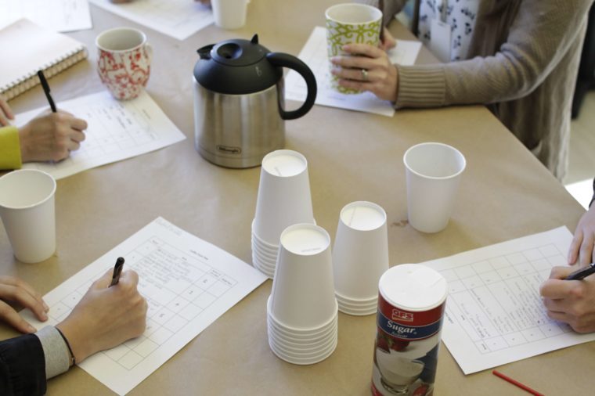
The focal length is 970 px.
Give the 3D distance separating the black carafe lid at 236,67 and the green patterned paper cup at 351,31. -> The distance is about 0.8ft.
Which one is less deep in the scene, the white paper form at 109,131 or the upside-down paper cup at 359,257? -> That would be the upside-down paper cup.
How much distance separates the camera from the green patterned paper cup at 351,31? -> I'd say 4.9ft.
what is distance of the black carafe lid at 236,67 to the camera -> I'd estimate 4.4ft.
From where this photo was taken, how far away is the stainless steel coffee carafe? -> Its depth is about 4.4ft.
